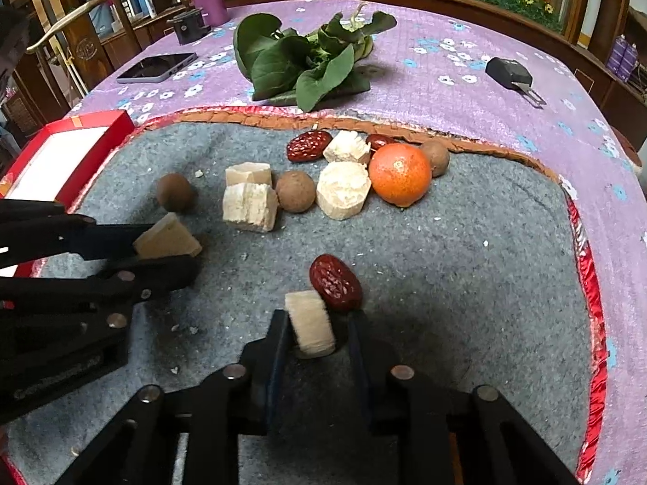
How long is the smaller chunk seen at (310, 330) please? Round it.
3 cm
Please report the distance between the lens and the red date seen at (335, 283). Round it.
12 cm
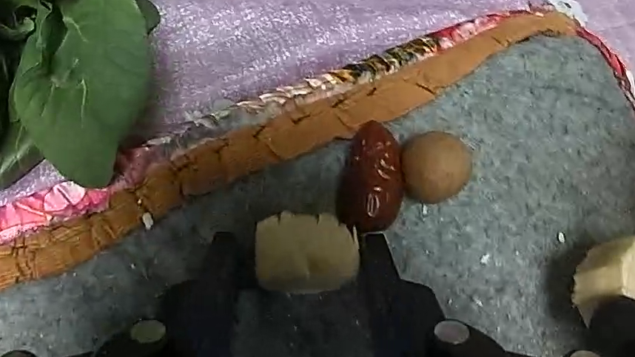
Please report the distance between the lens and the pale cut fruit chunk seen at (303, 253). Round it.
11 cm
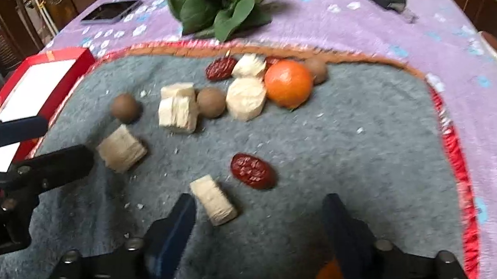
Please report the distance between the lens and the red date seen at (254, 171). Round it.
13 cm
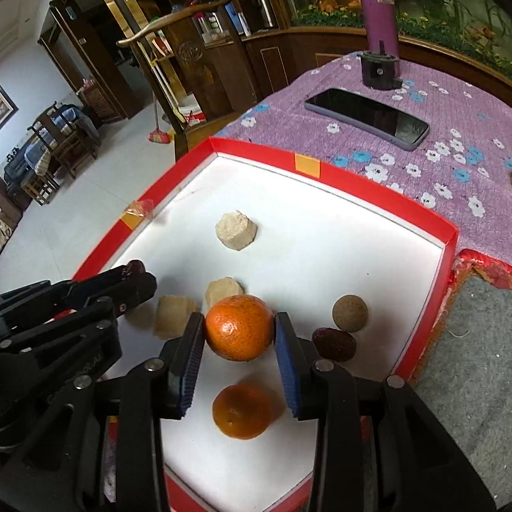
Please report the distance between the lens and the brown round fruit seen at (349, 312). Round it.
13 cm
